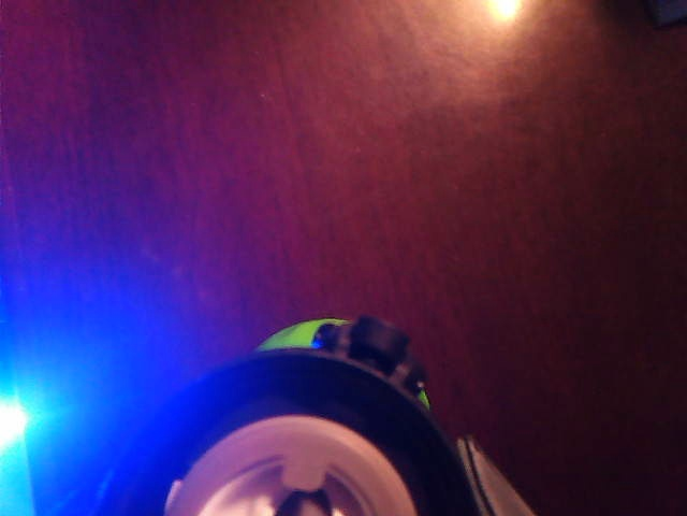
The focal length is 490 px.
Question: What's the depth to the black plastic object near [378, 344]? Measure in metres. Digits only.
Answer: 0.087

